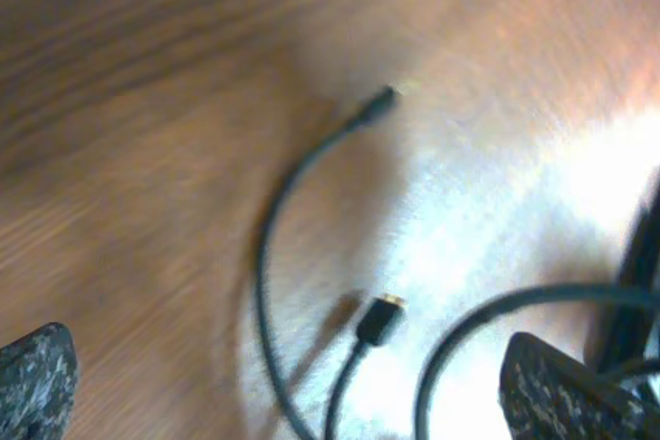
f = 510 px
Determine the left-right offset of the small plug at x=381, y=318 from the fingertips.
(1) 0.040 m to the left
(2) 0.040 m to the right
2
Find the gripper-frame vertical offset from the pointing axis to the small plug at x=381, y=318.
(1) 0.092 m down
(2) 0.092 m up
1
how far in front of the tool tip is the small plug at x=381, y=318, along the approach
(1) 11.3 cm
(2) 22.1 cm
1
